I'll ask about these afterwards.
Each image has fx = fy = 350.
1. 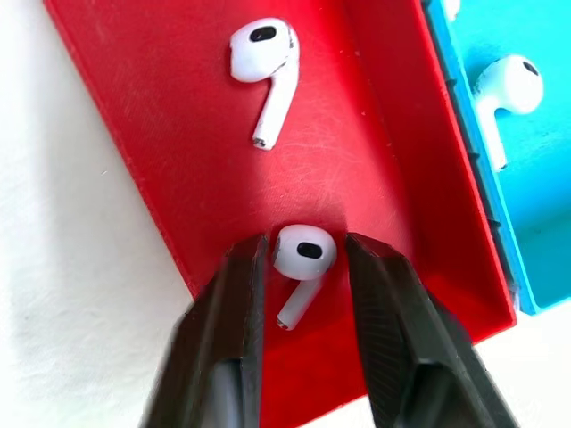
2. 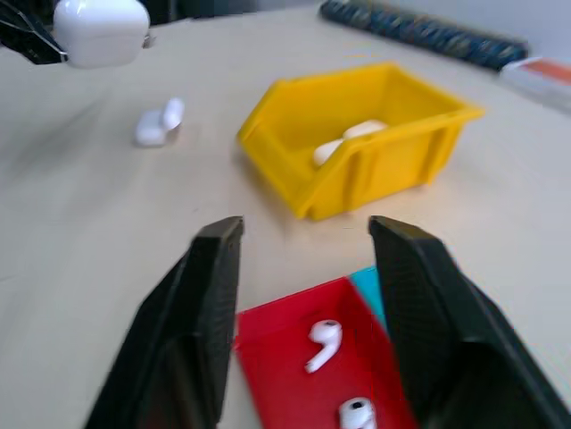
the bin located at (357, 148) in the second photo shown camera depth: 25 cm
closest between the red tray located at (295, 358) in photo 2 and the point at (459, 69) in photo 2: The red tray located at (295, 358) in photo 2
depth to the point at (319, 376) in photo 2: 20 cm
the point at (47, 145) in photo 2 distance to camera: 38 cm
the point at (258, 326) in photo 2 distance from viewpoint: 21 cm
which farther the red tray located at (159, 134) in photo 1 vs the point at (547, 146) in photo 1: The point at (547, 146) in photo 1
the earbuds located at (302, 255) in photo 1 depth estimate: 10 cm
